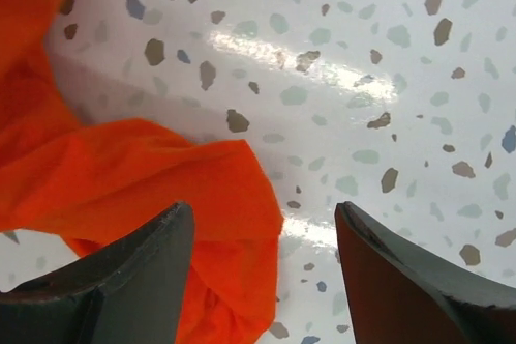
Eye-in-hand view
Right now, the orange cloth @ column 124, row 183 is 4.7 in from the gripper tips.
